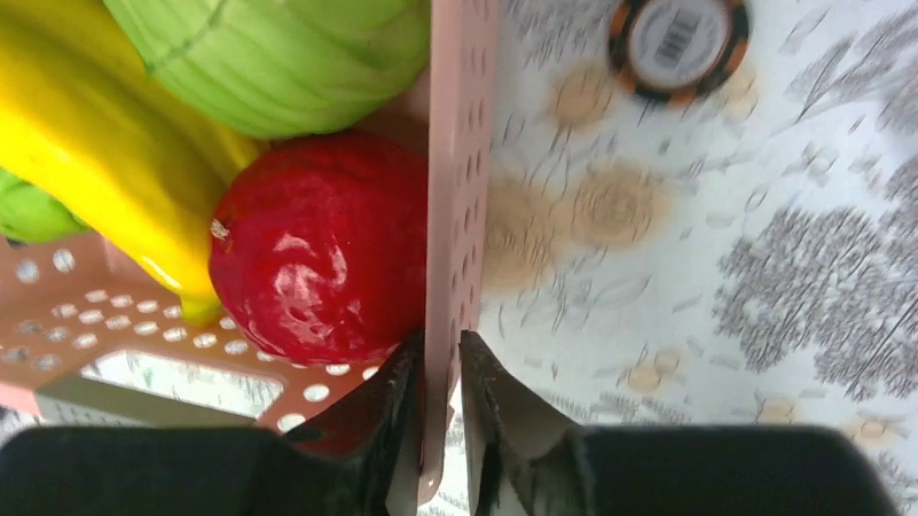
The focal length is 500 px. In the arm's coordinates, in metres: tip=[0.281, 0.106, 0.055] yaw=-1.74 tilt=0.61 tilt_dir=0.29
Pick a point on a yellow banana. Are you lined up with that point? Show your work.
Yellow banana: at (51, 119)
Spot straight below the gripper: (483, 284)
Offset right in the picture ≈ -0.100 m
Offset up in the picture ≈ 0.065 m
Picture right, in the arm's axes = (cos(yaw), sin(yaw)) = (cos(-1.74), sin(-1.74)) = (-0.168, -0.986)
Picture up, in the arm's axes = (-sin(yaw), cos(yaw)) = (0.986, -0.168)
Move = offset right * picture right + offset up * picture up = -0.100 * (-0.168, -0.986) + 0.065 * (0.986, -0.168) = (0.081, 0.088) m
Goal = tip + move = (0.281, 0.106) + (0.081, 0.088) = (0.362, 0.194) m
Distance to move = sqrt(0.081^2 + 0.088^2) = 0.120 m
Lined up (within 0.02 m)? 0.120 >= 0.02, so no
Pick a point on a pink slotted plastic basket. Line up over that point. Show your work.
Pink slotted plastic basket: at (61, 306)
Spot straight below the gripper: (483, 284)
Offset right in the picture ≈ -0.181 m
Offset up in the picture ≈ -0.015 m
Picture right, in the arm's axes = (cos(yaw), sin(yaw)) = (cos(-1.74), sin(-1.74)) = (-0.168, -0.986)
Picture up, in the arm's axes = (-sin(yaw), cos(yaw)) = (0.986, -0.168)
Move = offset right * picture right + offset up * picture up = -0.181 * (-0.168, -0.986) + (-0.015) * (0.986, -0.168) = (0.016, 0.181) m
Goal = tip + move = (0.281, 0.106) + (0.016, 0.181) = (0.297, 0.287) m
Distance to move = sqrt(0.016^2 + 0.181^2) = 0.182 m
Lined up already (within 0.02 m)? 0.182 >= 0.02, so no
